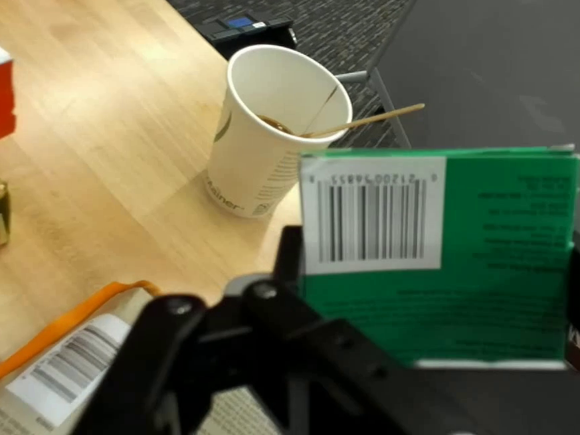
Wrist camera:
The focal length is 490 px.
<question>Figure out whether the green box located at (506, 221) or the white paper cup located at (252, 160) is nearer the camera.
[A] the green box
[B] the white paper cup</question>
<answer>[A] the green box</answer>
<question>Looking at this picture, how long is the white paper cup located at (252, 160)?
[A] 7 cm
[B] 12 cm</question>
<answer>[B] 12 cm</answer>
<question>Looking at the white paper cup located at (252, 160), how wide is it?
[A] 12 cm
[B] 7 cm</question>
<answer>[B] 7 cm</answer>
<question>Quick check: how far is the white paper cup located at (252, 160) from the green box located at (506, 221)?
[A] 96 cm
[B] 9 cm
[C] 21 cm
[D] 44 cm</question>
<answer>[C] 21 cm</answer>
